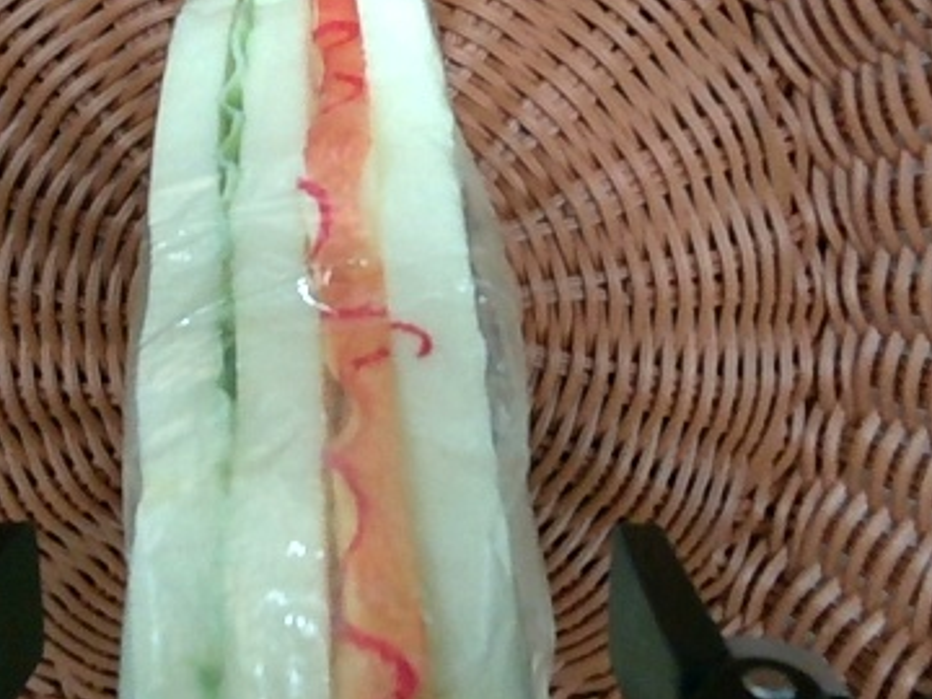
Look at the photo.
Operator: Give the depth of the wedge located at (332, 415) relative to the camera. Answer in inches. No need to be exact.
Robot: 5 in
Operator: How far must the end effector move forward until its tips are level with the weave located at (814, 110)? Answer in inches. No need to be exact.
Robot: 2 in
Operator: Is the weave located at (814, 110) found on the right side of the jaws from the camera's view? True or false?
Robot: true
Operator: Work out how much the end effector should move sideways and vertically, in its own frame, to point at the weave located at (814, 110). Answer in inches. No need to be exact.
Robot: 4 in to the right, 3 in up
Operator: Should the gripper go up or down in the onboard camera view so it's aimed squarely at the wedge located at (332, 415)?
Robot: up
